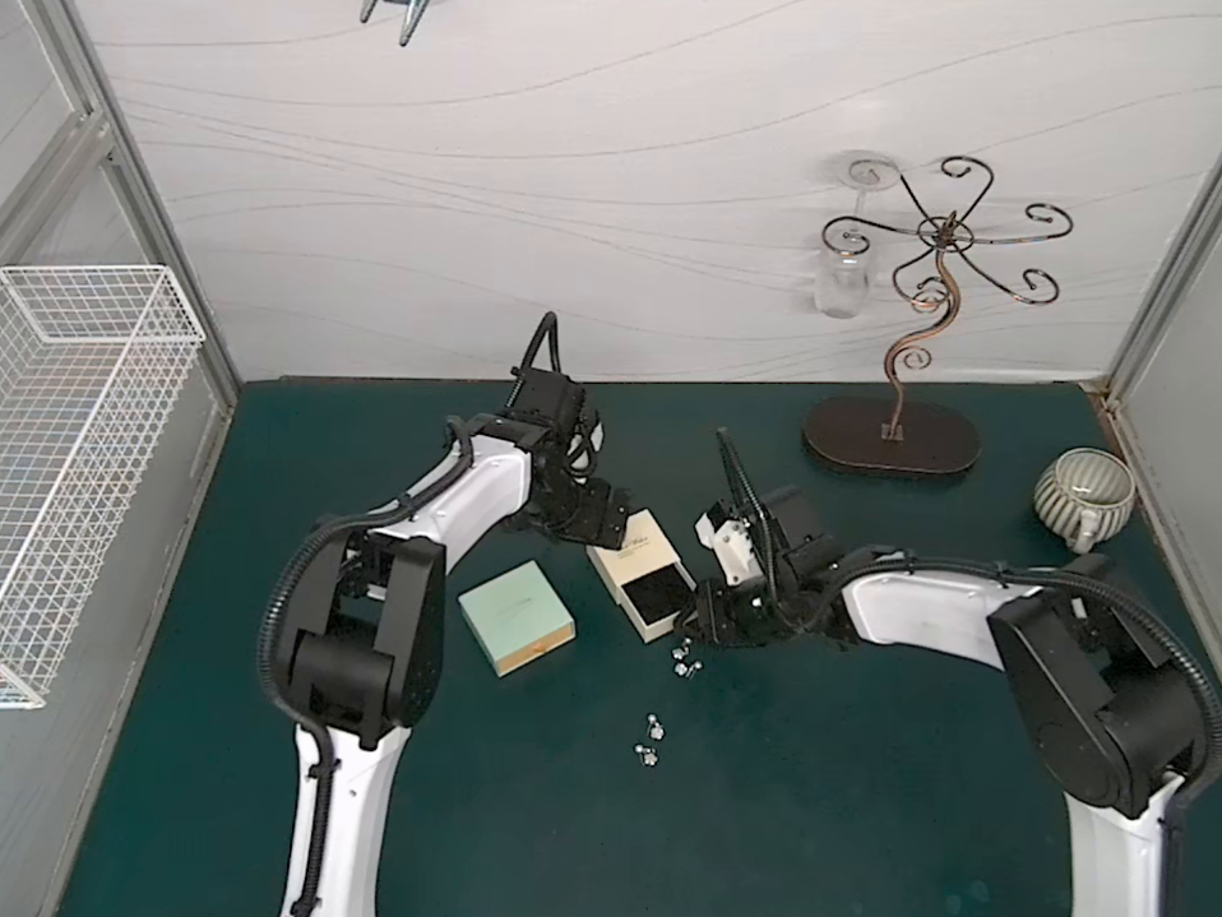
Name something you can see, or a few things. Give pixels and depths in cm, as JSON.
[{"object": "mint green jewelry box", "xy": [519, 615], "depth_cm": 97.7}, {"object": "black metal jewelry stand", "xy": [890, 435], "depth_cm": 116.9}, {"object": "clear glass on stand", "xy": [843, 262], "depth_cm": 105.4}, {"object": "grey ribbed ceramic ornament", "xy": [1086, 492], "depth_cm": 111.1}, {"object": "white wire basket", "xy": [45, 406], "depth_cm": 77.2}]
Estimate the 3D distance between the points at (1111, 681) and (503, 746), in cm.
57.8
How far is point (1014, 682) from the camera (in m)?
0.563
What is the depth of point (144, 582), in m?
1.050
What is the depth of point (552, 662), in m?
0.977
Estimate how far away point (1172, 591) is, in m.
1.057
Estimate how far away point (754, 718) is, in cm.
91.8
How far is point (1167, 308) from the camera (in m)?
1.150
